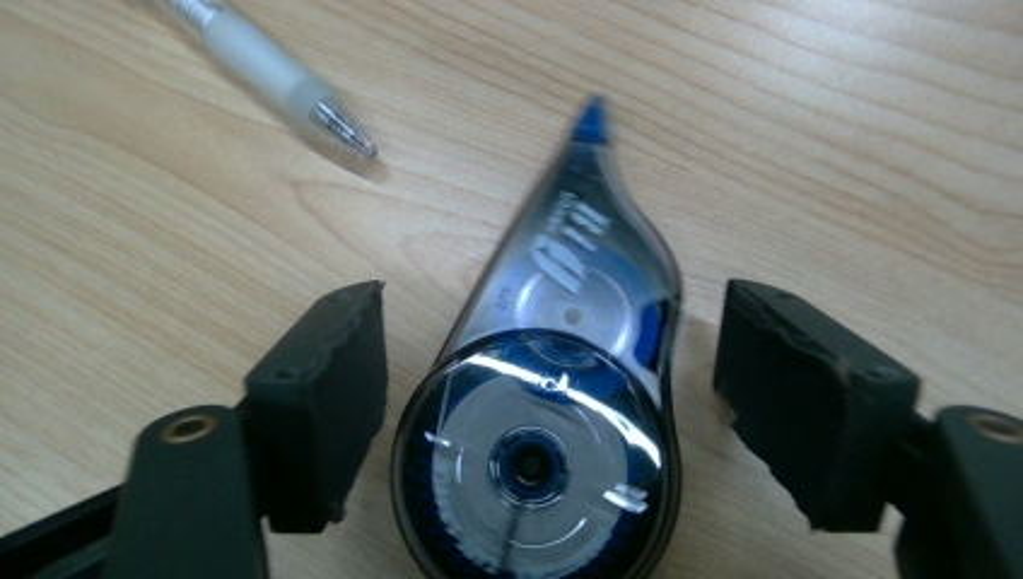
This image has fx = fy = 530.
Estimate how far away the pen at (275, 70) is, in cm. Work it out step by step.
Physical span ~ 1.0 cm
Edges: (259, 89), (288, 56)
Span in pixels = sqrt((288 - 259)**2 + (89 - 56)**2) = 44 px
Distance from the camera = focal length * physical span / span in pixels = 530 * 1.0 / 44 = 12.0 cm
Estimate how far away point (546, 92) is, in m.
0.13
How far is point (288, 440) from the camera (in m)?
0.06
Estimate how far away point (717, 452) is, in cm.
10.1
